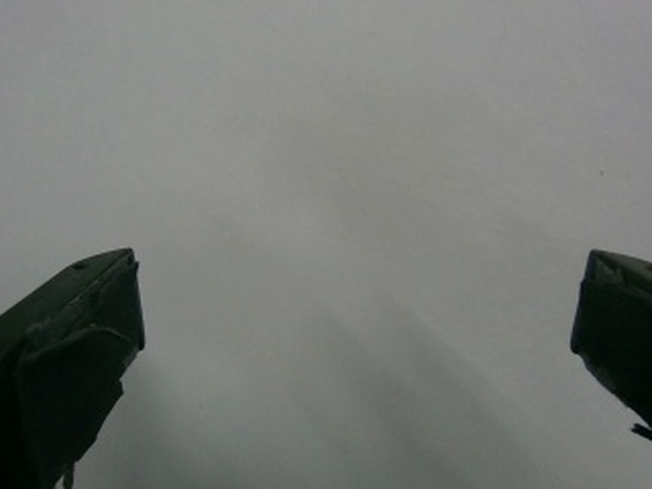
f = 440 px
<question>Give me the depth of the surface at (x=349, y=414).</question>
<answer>About 13.5 centimeters</answer>
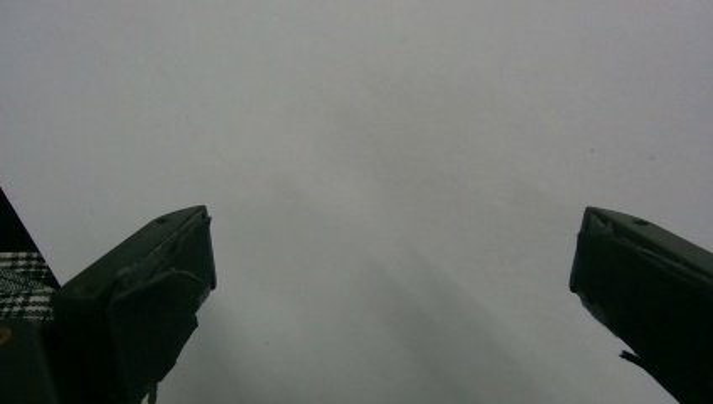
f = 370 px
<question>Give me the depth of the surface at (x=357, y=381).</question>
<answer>About 13.3 centimeters</answer>
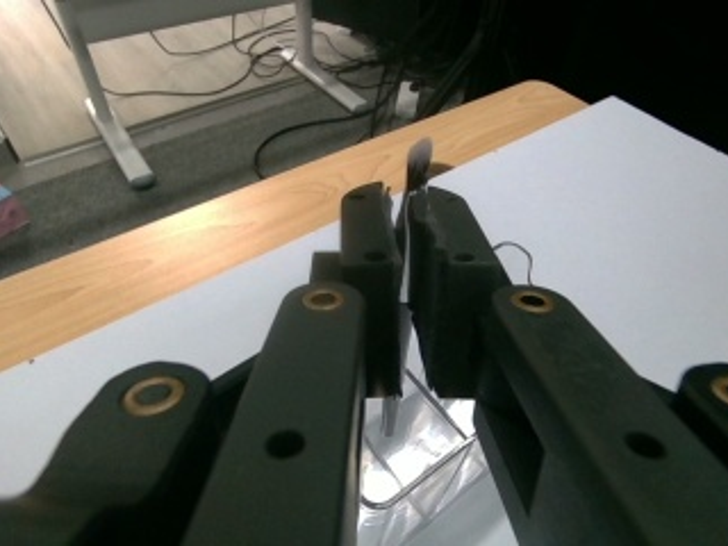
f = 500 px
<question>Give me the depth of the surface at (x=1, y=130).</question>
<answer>About 142.0 centimeters</answer>
